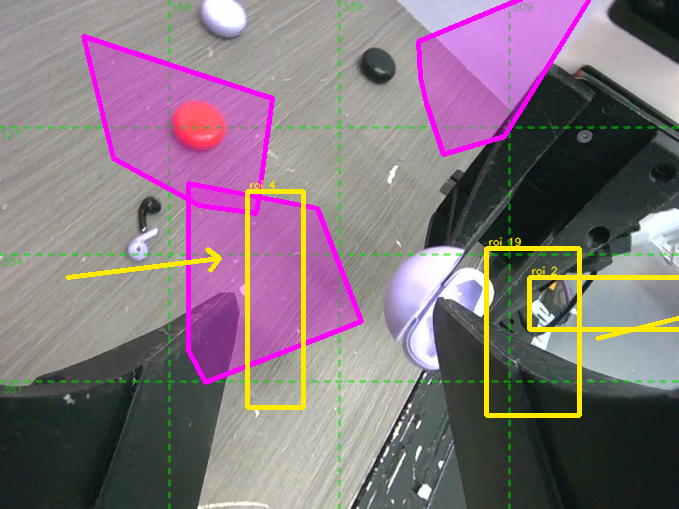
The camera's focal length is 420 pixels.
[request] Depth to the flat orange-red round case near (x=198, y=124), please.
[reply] 0.395 metres.
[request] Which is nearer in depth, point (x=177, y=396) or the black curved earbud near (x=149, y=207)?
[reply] Point (x=177, y=396).
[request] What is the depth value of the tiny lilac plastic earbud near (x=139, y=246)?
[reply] 0.344 metres.
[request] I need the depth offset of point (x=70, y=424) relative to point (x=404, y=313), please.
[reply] -0.105 metres.
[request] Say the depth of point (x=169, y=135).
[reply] 0.401 metres.
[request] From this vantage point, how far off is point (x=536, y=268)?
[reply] 0.179 metres.
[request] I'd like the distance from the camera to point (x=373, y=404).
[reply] 0.391 metres.
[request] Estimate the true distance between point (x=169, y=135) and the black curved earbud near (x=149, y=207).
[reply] 0.085 metres.
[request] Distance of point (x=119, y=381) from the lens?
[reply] 0.072 metres.
